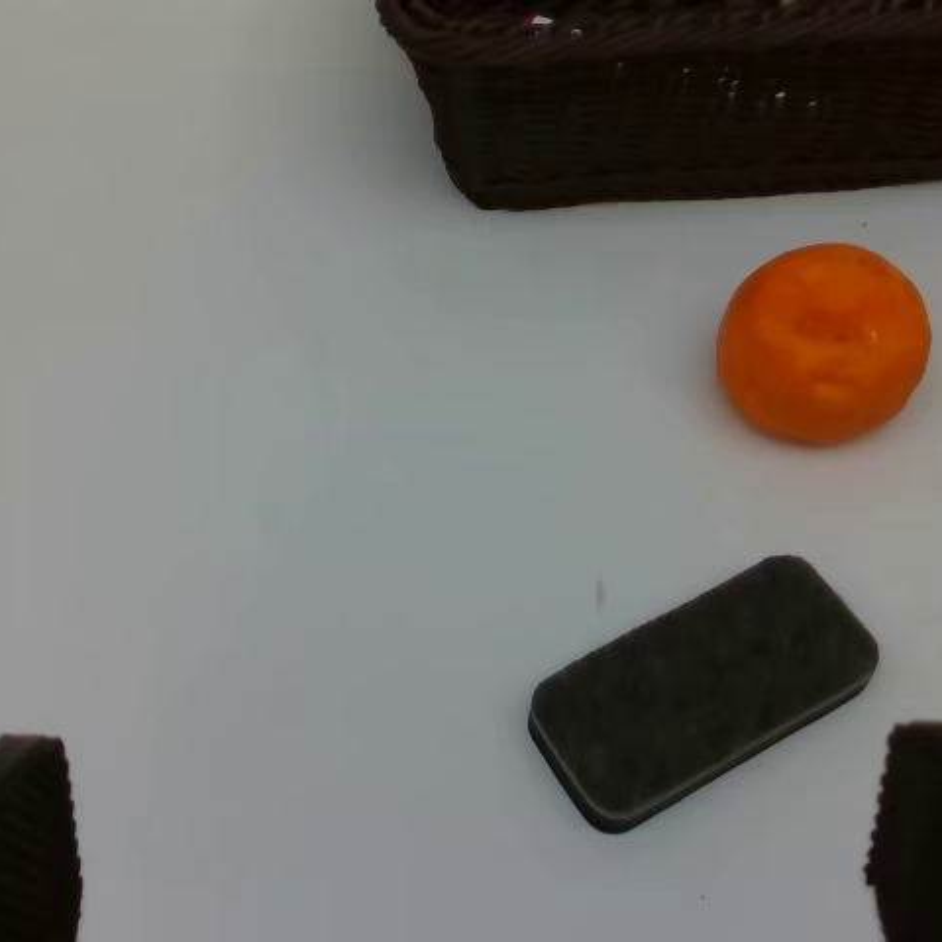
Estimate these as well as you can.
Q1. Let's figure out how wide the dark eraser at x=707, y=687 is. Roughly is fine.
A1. Just about 5 centimetres.

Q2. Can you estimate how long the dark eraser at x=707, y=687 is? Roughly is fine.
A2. My estimate is 11 centimetres.

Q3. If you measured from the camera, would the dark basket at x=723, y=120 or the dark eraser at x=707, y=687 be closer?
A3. I'd say the dark eraser.

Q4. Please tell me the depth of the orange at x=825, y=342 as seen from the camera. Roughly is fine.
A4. It's about 42 centimetres away.

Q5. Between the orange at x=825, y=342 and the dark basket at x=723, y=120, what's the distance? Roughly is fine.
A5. About 12 centimetres, straight-line.

